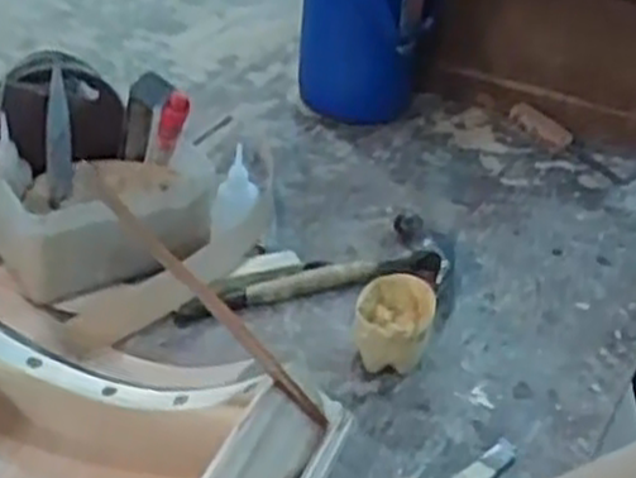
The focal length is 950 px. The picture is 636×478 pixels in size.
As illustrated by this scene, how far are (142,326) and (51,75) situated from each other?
202mm

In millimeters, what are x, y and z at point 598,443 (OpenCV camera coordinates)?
(198, 143, 649)

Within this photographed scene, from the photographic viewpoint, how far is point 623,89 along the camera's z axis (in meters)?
0.964

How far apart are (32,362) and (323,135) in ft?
1.502

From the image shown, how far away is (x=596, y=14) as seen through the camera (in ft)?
3.063

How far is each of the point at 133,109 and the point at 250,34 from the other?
1.494ft

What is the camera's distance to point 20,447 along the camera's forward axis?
59.3 cm

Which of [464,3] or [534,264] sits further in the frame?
[464,3]

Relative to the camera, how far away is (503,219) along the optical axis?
876 millimetres

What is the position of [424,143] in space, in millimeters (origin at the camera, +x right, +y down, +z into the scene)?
(108, -95, 966)

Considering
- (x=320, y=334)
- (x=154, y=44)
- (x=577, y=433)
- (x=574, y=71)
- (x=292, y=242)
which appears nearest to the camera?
(x=577, y=433)

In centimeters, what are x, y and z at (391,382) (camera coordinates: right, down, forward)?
(5.4, 10.4, 68.0)

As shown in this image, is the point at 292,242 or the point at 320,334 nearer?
the point at 320,334

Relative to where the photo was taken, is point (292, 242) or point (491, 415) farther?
point (292, 242)

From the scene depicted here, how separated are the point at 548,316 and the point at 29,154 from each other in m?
0.425

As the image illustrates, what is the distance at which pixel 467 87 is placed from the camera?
103.8 cm

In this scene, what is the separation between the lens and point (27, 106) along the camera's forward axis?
2.384 ft

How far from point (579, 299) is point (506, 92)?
331 mm

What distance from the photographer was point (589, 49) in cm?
95.9

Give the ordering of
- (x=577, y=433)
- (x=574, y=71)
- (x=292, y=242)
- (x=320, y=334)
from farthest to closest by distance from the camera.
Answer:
(x=574, y=71) > (x=292, y=242) > (x=320, y=334) > (x=577, y=433)

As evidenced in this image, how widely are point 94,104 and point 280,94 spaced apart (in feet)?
1.010

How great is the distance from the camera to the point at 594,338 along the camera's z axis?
740 millimetres

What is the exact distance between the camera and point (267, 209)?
2.699 feet
